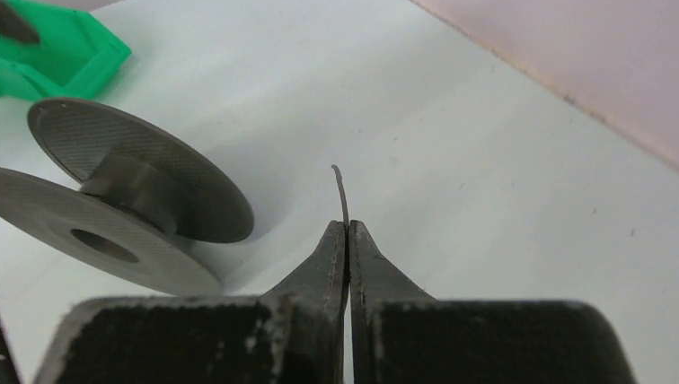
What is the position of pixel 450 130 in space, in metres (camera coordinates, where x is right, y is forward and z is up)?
(0.149, 0.515, 0.083)

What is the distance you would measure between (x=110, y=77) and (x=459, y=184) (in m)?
0.509

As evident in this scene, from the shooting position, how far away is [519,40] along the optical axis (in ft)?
1.905

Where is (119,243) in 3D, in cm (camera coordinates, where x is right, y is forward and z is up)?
(-16.8, 29.7, -3.9)

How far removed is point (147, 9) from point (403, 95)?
0.463 m

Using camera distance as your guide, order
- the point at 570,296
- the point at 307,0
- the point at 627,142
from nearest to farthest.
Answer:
the point at 570,296, the point at 627,142, the point at 307,0

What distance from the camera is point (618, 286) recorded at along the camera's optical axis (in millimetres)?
400

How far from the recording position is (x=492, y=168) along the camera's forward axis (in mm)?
481

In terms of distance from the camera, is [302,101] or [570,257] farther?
[302,101]

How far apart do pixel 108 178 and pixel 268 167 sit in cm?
20.2

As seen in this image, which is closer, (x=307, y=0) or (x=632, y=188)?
(x=632, y=188)

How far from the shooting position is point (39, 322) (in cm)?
37.4

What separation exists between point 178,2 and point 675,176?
798 millimetres

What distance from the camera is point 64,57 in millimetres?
572

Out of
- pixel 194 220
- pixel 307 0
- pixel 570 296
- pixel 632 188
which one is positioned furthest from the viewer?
pixel 307 0

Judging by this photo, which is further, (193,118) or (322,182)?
(193,118)

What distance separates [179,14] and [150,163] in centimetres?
45.0

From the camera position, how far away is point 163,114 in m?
0.521

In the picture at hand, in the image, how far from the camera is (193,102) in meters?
0.533

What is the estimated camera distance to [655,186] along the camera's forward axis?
0.471 metres

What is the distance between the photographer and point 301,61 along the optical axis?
584mm

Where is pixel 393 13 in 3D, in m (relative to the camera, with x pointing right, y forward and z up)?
(0.094, 0.658, 0.310)

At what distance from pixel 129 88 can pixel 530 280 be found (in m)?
0.571
